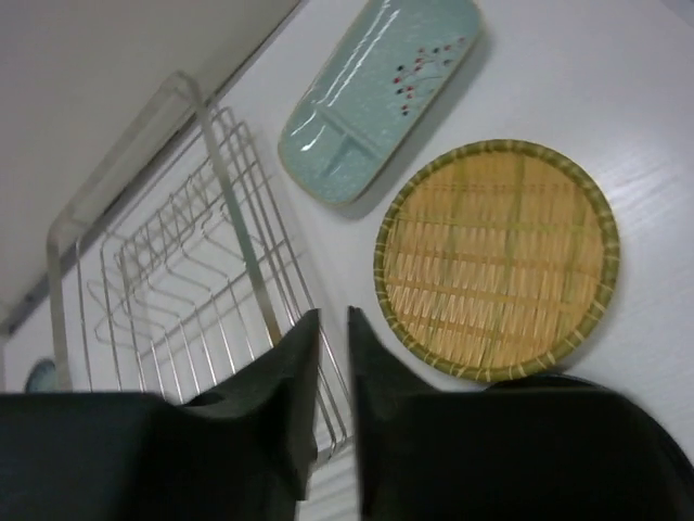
Question: Along the camera's depth axis, how much farther is the green plate located at (x=380, y=98) than pixel (x=525, y=261) (centimeters)? Answer in JSON.
Answer: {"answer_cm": 10.4}

Question: What's the 3D distance the woven plate located at (x=497, y=261) to pixel (x=486, y=51) (centimeters)? Answer in JSON.
Answer: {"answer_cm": 18.4}

Question: Range to pixel (x=15, y=297) (centimeters)? Answer in JSON.
Answer: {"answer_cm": 81.5}

Question: Quick one: depth of the woven plate located at (x=497, y=261) (centimeters)? Answer in JSON.
Answer: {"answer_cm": 31.5}

Question: What depth would a depth sensor at the camera report for pixel (x=486, y=51) (centimeters)? Answer in JSON.
Answer: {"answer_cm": 36.1}

